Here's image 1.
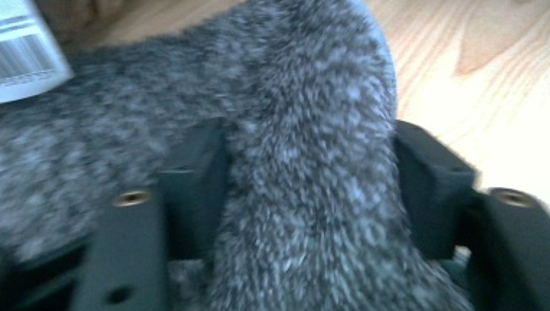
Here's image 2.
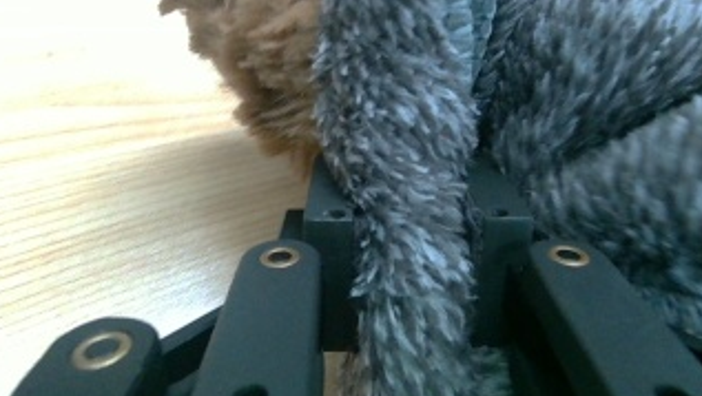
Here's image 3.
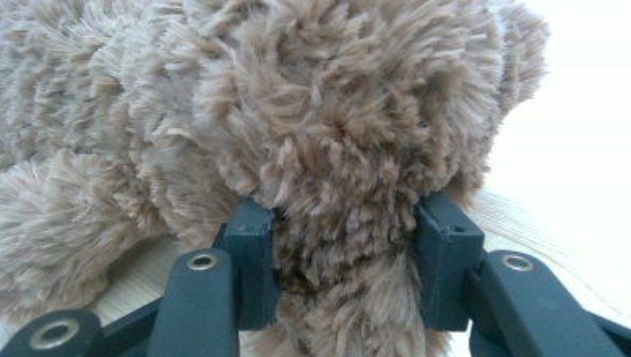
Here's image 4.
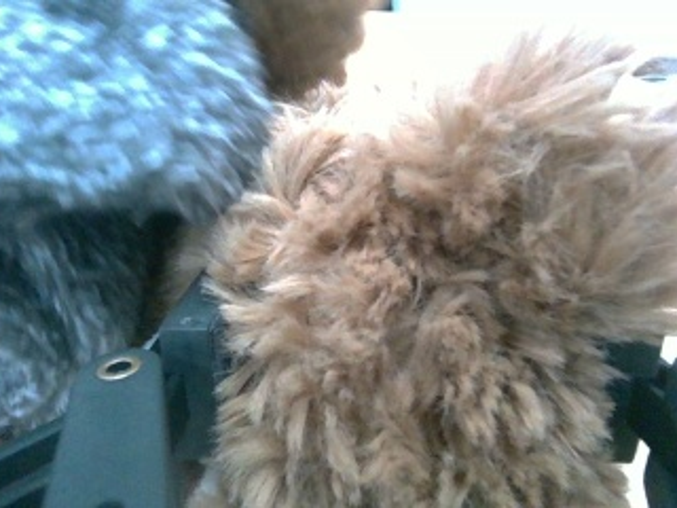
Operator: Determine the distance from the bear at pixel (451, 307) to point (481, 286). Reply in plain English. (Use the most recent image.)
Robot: 0.005 m
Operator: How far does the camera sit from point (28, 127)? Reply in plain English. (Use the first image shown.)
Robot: Point (28, 127) sits about 0.111 m away.
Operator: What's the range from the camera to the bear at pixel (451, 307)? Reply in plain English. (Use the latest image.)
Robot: About 0.062 m.
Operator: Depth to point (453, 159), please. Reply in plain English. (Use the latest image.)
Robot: It's 0.063 m away.
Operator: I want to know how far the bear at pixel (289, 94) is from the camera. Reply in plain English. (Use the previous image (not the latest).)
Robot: Approximately 0.077 m.
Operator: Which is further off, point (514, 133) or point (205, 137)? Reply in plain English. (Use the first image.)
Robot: Point (514, 133), by depth.
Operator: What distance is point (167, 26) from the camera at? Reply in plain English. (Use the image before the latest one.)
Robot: 0.086 m, roughly.
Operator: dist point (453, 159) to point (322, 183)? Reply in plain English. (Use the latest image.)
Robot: Just about 0.020 m.
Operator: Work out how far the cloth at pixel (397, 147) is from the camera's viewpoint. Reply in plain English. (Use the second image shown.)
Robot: About 0.085 m.
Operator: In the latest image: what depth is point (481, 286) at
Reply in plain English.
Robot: Depth: 0.063 m.
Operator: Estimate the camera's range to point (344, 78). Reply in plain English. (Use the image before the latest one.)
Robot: Point (344, 78) sits about 0.075 m away.
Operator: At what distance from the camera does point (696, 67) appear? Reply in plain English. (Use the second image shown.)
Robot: Approximately 0.077 m.
